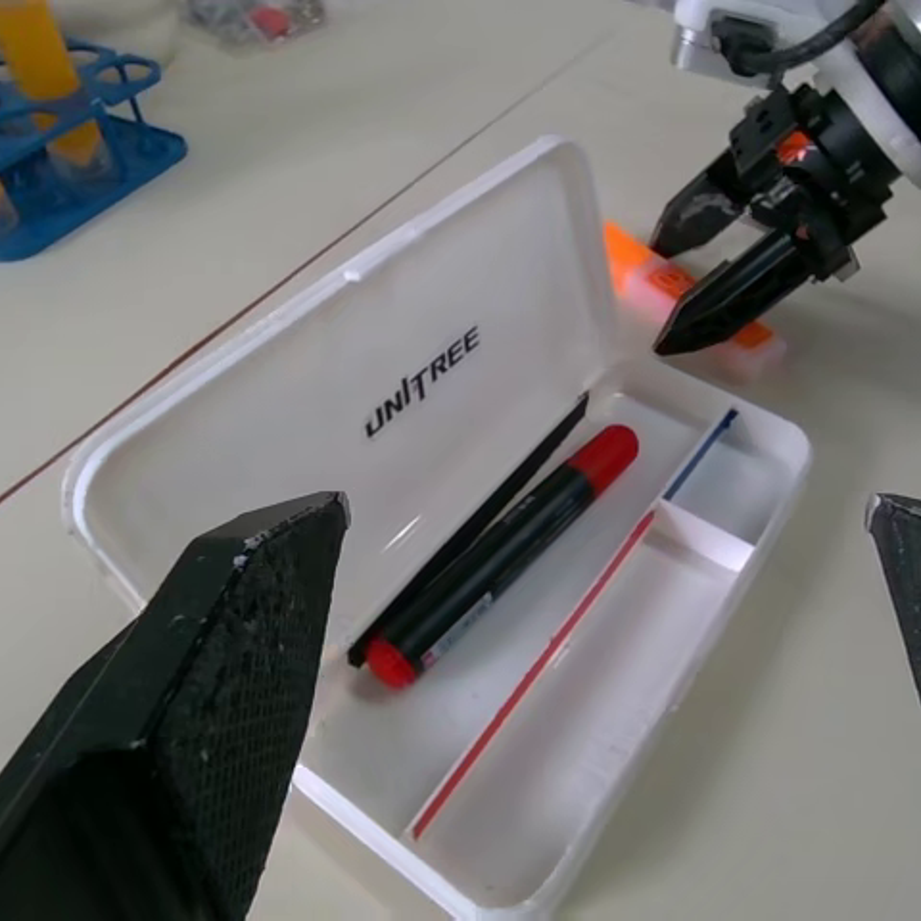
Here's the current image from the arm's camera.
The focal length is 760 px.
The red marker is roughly 1.8 cm across.
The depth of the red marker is 23.3 cm.
